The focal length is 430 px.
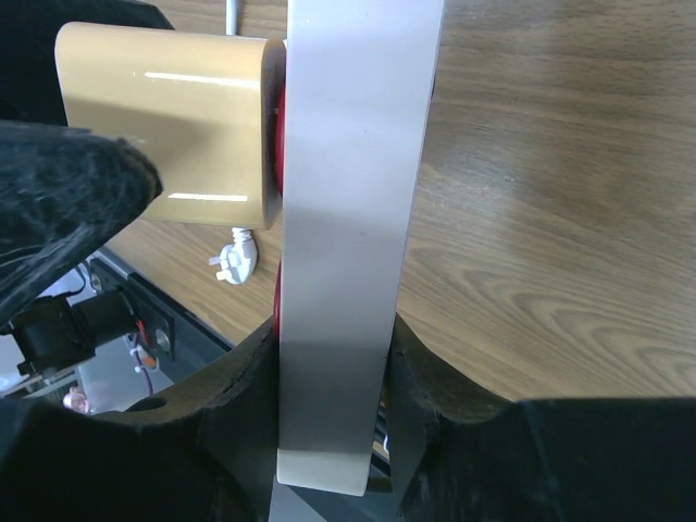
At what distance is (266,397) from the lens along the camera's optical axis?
103 mm

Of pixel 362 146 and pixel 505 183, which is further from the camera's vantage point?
pixel 505 183

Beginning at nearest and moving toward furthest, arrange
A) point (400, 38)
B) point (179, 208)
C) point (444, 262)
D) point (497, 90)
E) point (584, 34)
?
point (400, 38), point (179, 208), point (584, 34), point (497, 90), point (444, 262)

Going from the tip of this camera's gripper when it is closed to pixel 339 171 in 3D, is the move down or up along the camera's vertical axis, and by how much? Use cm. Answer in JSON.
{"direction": "up", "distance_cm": 3.8}

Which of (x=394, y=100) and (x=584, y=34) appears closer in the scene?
(x=394, y=100)

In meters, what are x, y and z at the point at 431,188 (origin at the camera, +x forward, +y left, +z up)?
(0.241, -0.045, 0.042)

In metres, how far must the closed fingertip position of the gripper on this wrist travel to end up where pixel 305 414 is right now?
0.039

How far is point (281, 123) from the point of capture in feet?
0.292

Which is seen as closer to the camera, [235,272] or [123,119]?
[123,119]

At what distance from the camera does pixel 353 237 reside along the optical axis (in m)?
0.094

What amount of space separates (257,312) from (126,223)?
329 mm

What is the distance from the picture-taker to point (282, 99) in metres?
0.090

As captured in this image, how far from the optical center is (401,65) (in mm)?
79

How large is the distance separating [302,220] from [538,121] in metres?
0.151

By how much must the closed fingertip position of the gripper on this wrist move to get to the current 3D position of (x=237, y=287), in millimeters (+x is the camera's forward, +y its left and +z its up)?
(251, 99, -3)

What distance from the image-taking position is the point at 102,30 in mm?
89

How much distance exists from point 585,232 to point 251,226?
0.543ft

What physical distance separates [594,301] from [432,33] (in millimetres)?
177

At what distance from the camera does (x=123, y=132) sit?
0.091m

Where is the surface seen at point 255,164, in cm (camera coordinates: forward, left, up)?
(9.0, 2.0, 2.1)

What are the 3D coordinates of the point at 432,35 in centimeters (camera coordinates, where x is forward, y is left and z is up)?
(7.6, -1.5, 4.1)

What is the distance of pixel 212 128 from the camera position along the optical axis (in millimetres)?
88

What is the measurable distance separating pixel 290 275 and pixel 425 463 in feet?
0.172

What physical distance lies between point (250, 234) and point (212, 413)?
0.974 feet

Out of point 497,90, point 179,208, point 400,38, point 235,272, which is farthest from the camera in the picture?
point 235,272

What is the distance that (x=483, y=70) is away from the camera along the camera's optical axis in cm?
20.2

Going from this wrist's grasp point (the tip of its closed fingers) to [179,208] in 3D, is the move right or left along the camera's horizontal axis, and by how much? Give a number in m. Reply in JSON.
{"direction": "left", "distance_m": 0.034}
